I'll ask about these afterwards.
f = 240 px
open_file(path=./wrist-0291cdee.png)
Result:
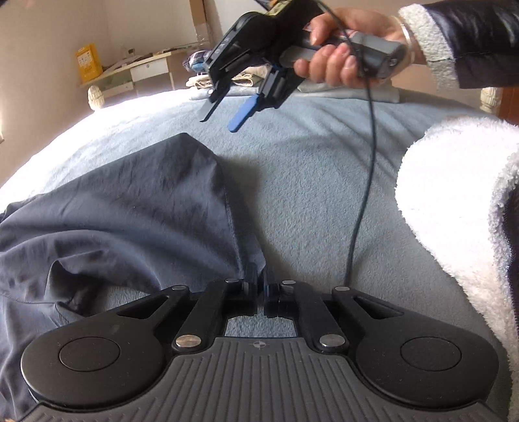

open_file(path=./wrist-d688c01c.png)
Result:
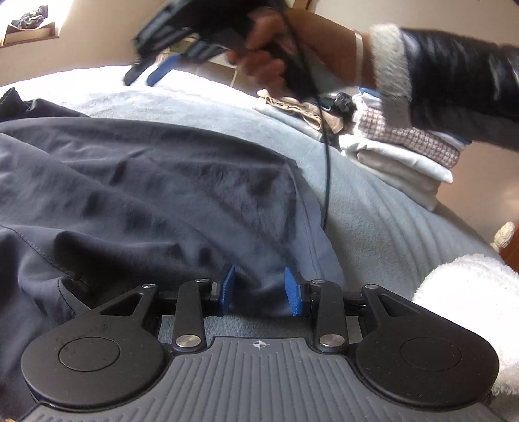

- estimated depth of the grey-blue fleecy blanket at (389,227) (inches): 13.1
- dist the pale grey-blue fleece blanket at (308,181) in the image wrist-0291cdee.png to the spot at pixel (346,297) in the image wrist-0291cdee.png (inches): 7.0
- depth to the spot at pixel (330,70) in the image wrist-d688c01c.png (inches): 7.5
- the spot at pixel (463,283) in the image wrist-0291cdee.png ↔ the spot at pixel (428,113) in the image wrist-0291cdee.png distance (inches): 17.0
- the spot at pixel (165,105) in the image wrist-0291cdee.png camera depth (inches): 23.3
